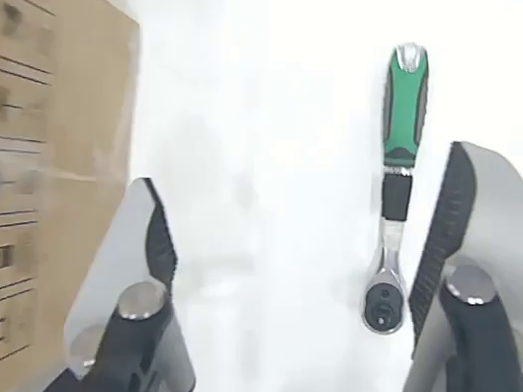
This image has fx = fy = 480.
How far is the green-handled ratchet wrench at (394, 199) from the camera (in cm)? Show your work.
Physical span ≈ 19.8 cm
Edges: (380, 333), (411, 43)
Span in the image = √((411 − 380)² + (333 − 43)²) = 292 px
Distance = focal length × physical span / span in the image = 480 × 19.8 / 292 = 32.5 cm
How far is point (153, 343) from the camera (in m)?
0.085
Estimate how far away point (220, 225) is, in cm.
36.1
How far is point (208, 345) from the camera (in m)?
0.361
